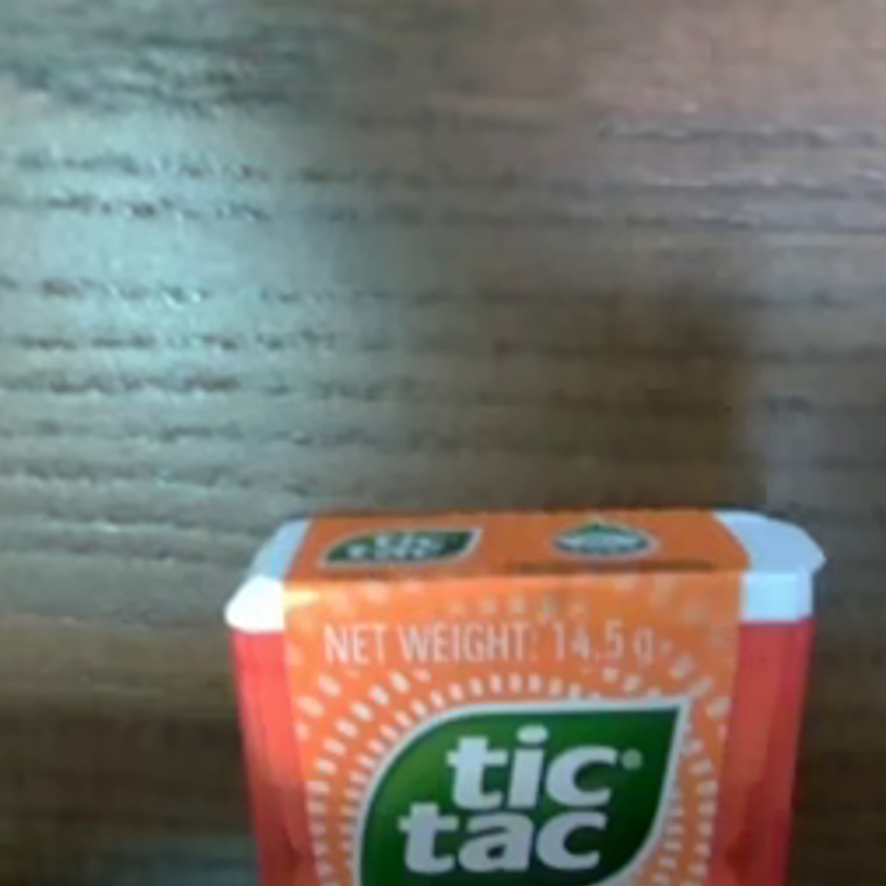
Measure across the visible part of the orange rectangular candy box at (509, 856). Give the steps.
True size: about 3.6 cm
Endpoints: (260, 856), (786, 856)
Size in pixels = 786 - 260 = 526 px
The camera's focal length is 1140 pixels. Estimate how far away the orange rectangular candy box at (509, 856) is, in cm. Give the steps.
Depth = focal length * true size / size in pixels = 1140 * 3.6 / 526 = 7.8 cm
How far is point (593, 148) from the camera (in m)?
0.077
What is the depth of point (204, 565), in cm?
8.6
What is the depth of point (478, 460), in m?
0.084
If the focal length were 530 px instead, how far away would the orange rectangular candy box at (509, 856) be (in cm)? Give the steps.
Depth = focal length * true size / size in pixels = 530 * 3.6 / 526 = 3.6 cm
